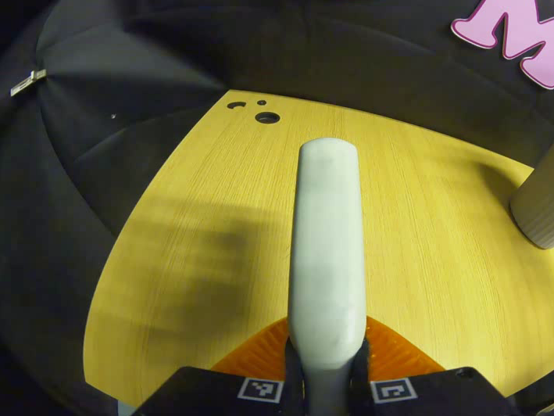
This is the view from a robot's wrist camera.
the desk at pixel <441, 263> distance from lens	28 cm
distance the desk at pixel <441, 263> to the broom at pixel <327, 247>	27 cm
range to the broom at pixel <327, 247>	11 cm
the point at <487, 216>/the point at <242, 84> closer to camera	the point at <487, 216>
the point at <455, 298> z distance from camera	25 cm
